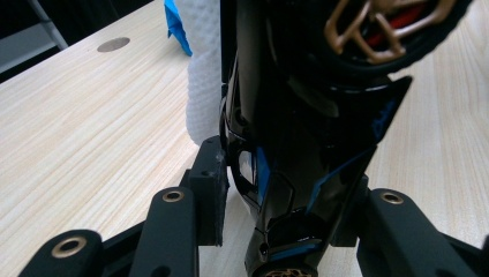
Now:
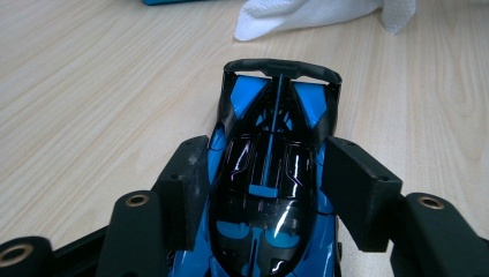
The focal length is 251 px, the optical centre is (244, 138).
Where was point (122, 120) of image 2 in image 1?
[173, 154]
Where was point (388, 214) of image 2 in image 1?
on the gripper
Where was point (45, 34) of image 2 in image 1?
[110, 87]
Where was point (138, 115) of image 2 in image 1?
[187, 150]
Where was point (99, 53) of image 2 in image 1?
[152, 99]
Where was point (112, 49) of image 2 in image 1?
[163, 95]
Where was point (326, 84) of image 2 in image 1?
hidden
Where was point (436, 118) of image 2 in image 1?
[473, 139]
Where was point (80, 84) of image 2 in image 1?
[138, 126]
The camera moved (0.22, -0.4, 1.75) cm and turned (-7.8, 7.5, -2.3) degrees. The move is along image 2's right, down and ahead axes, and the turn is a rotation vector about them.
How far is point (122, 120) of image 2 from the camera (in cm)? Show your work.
In image 1: (173, 154)
Lens distortion: small
With the camera's turn undone = (173, 154) rotated by (7.8, -7.5, 2.3) degrees = (136, 116)
Shift in x = 136 − 122 = 14 px
Pixels from centre = 136 − 244 = -108 px
Depth = (focal length × move right − pixels from centre × move ahead) ÷ shift = (251 × 0.22 − (-108) × 1.75) ÷ 14 = (55.22 − (-189)) ÷ 14 = 244.22 ÷ 14 = 17.4 cm
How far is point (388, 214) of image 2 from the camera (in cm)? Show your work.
In image 1: it moves with the camera, so can't triangulate
Depth by eye ≈ 6.7 cm
